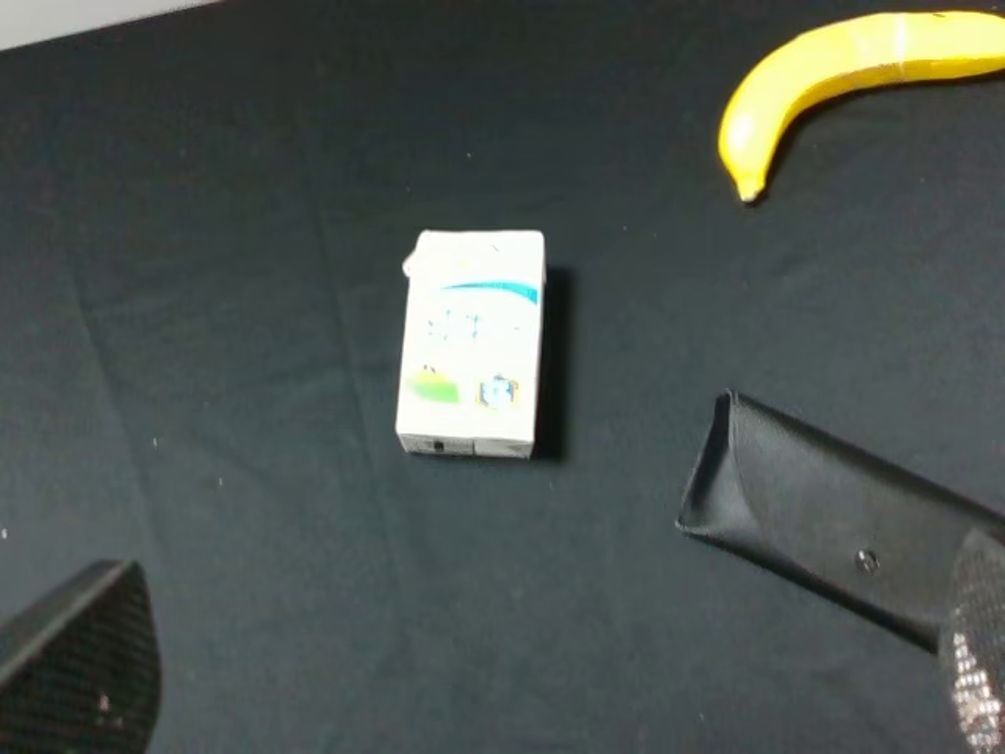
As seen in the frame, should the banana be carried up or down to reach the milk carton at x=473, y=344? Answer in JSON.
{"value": "down"}
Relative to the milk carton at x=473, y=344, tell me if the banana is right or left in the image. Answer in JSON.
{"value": "right"}
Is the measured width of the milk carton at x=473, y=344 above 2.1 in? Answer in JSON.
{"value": true}
